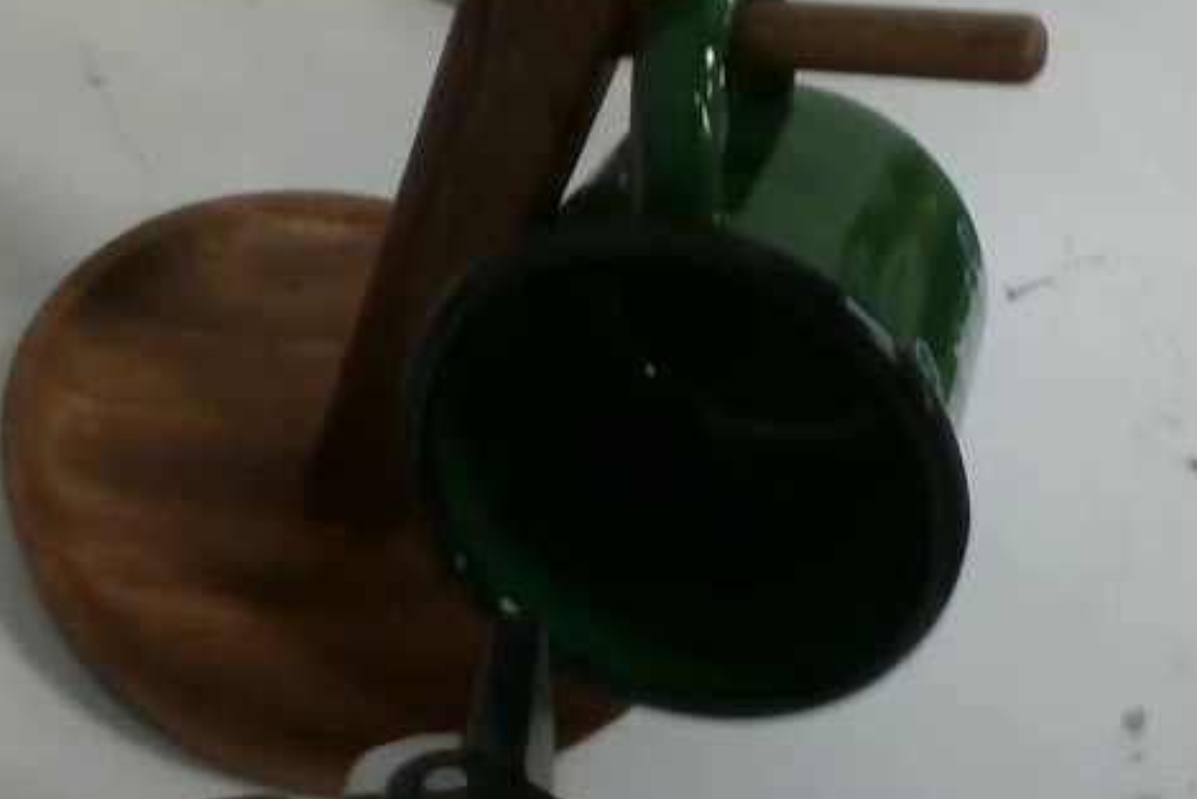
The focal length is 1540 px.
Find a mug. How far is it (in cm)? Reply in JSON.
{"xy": [685, 407], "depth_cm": 27.5}
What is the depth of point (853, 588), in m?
0.24
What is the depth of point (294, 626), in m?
0.30
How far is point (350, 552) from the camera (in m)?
0.31
